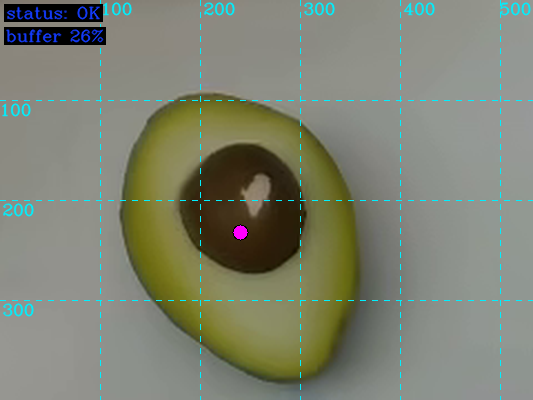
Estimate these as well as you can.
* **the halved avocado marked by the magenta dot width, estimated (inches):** 2.9
